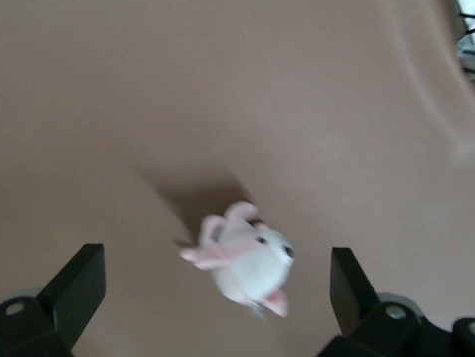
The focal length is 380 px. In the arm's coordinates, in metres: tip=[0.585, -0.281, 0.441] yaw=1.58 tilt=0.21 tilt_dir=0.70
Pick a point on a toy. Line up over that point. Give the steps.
Toy: at (249, 257)
Spot straight below the gripper: (195, 95)
Gap right in the image ≈ 0.062 m
Gap up in the image ≈ -0.209 m
Image right, in the arm's axes = (cos(yaw), sin(yaw)) = (cos(1.58), sin(1.58)) = (-0.009, 1.000)
Image up, in the arm's axes = (-sin(yaw), cos(yaw)) = (-1.000, -0.009)
Move = gap right × image right + gap up × image up = 0.062 × (-0.009, 1.000) + (-0.209) × (-1.000, -0.009) = (0.208, 0.064) m
Target = tip + move = (0.585, -0.281) + (0.208, 0.064) = (0.793, -0.217) m
Length of the move = √(0.208² + 0.064²) = 0.218 m
Already lined up (within 0.02 m)? 0.218 ≥ 0.02, so no
